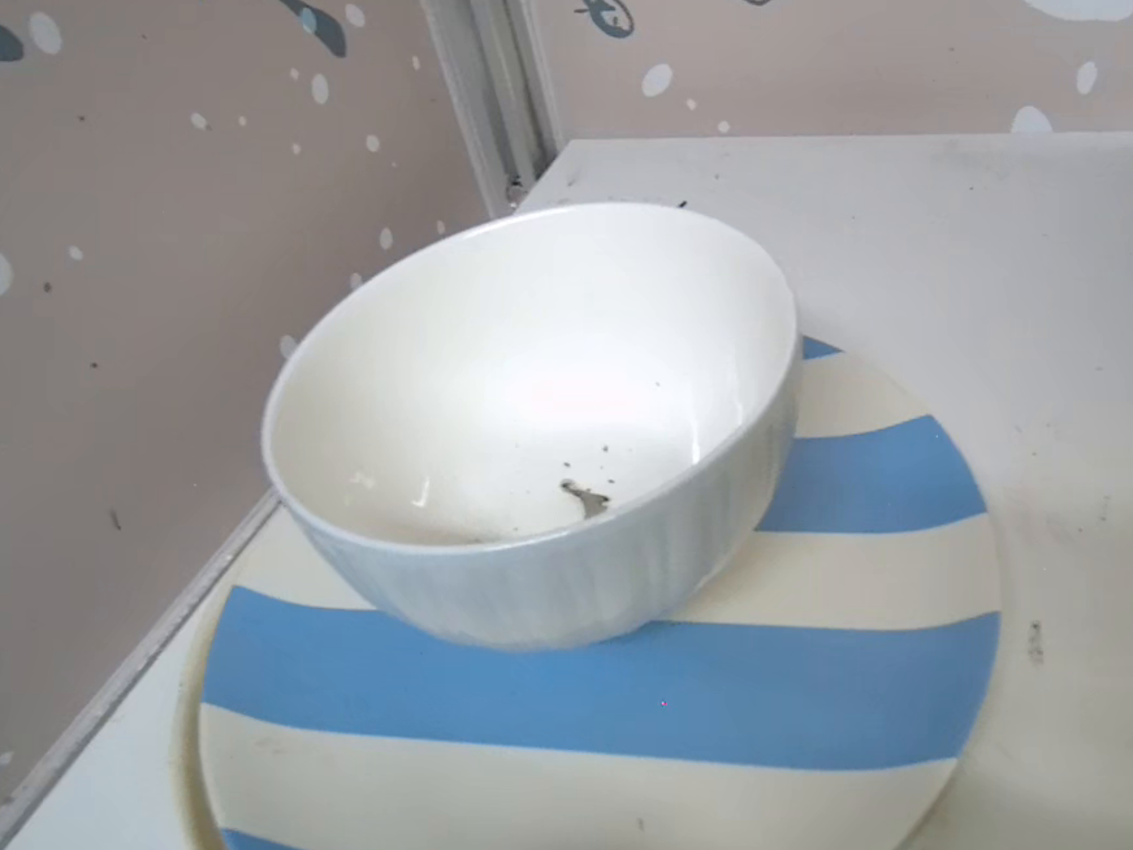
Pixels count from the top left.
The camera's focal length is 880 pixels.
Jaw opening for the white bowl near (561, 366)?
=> about 11.0 cm
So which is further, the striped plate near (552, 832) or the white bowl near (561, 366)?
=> the white bowl
